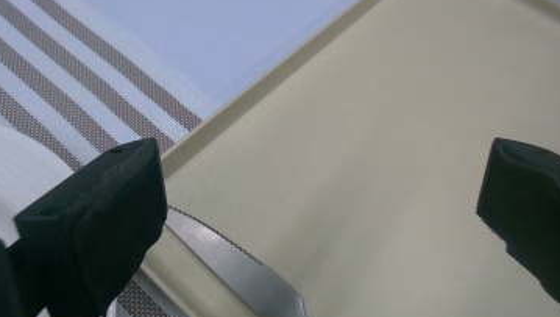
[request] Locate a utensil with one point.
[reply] (256, 286)
